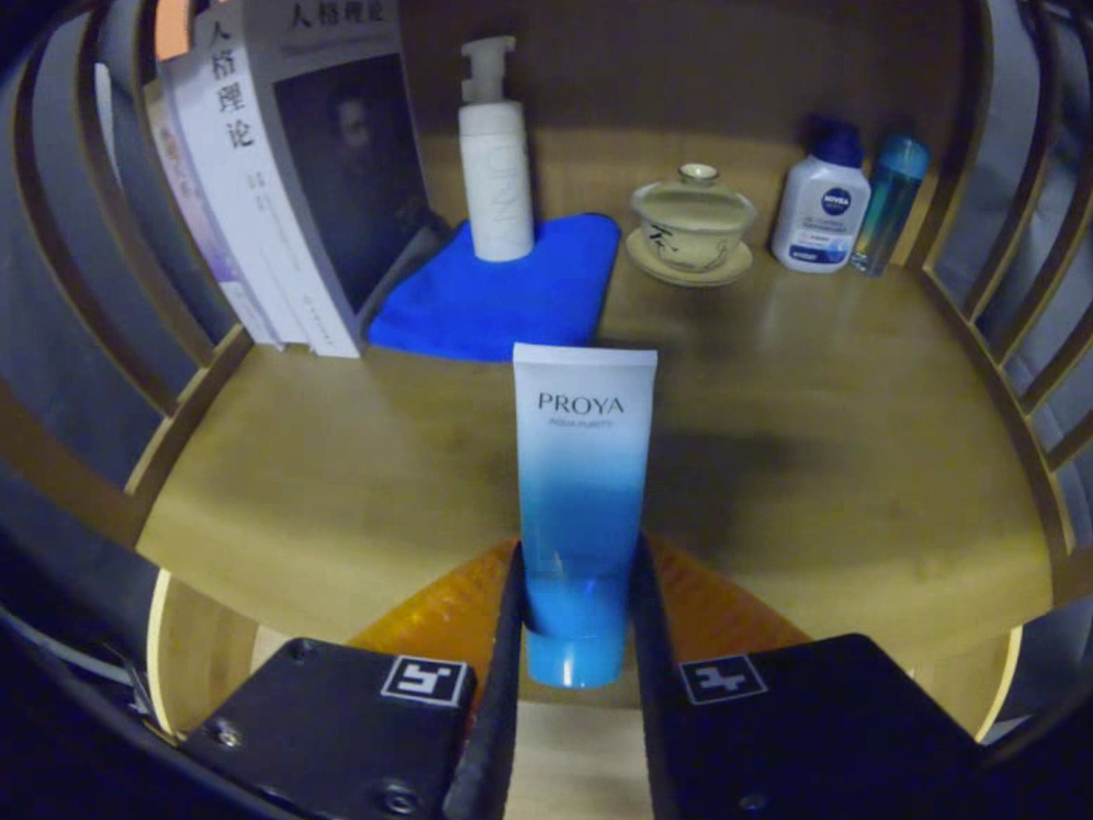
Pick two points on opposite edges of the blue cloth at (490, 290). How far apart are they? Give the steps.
Real span ≈ 13.7 cm
Edges: (387, 298), (606, 283)
Span in the image = sqrt((606 - 387)^2 + (298 - 283)^2) = 220 px
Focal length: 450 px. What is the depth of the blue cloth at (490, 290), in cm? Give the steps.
Distance = focal length * real span / span in the image = 450 * 13.7 / 220 = 28.0 cm
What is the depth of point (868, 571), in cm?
15.0
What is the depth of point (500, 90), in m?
0.234
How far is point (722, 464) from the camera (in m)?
0.199
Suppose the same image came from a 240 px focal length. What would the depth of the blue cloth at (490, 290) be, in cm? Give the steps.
Distance = focal length * real span / span in the image = 240 * 13.7 / 220 = 14.9 cm
